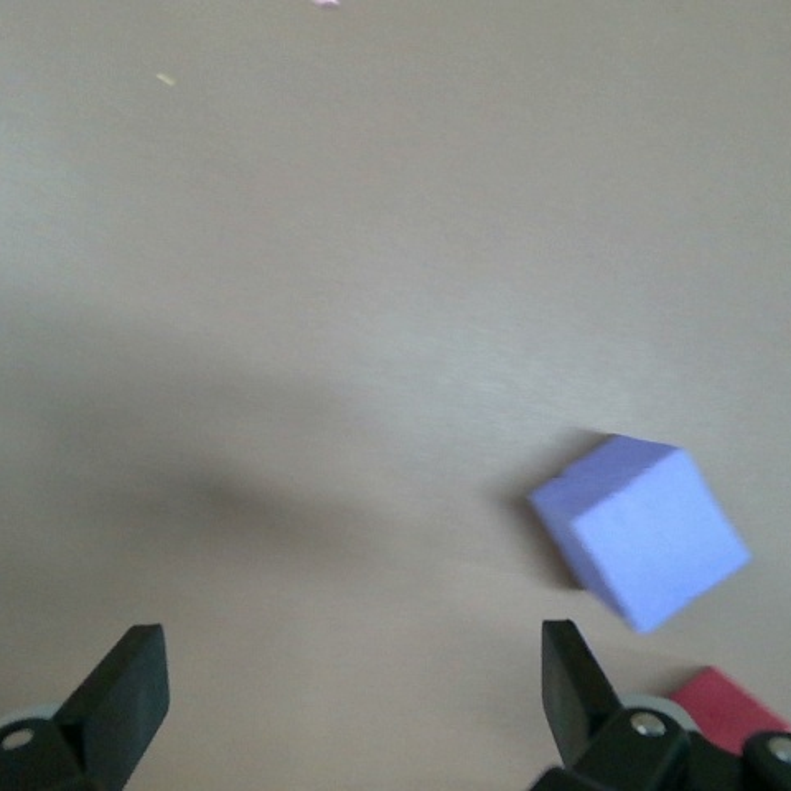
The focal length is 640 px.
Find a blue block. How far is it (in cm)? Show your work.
Position in the image: (636, 526)
Edge pixels: (590, 454), (690, 601)
Apparent size = √((690 − 590)² + (601 − 454)²) = 178 px
Actual size ≈ 7.9 cm
Distance from the camera = focal length × actual size / apparent size = 640 × 7.9 / 178 = 28.4 cm
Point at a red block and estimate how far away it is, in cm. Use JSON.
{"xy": [729, 716], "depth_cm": 30.3}
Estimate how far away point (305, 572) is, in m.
0.311
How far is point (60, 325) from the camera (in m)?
0.296
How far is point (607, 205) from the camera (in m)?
0.321
